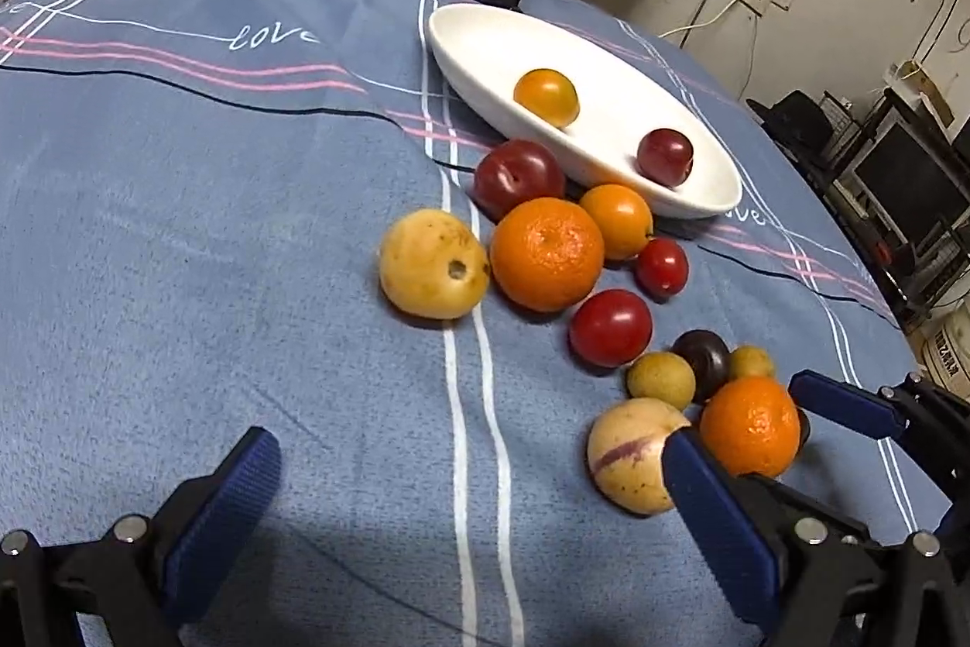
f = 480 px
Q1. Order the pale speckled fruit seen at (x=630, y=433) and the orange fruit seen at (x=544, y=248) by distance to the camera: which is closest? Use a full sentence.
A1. Of the pale speckled fruit seen at (x=630, y=433) and the orange fruit seen at (x=544, y=248), the one in front from the camera's view is the pale speckled fruit.

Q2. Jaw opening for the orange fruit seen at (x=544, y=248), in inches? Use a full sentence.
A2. The true width of the orange fruit seen at (x=544, y=248) is 1.8 in.

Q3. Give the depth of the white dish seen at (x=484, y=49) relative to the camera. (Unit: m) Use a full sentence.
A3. The white dish seen at (x=484, y=49) appears at a camera distance of 0.338 m.

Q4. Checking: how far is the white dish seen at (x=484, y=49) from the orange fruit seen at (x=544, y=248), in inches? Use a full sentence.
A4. The vector from the white dish seen at (x=484, y=49) to the orange fruit seen at (x=544, y=248) has a length of 9.5 in.

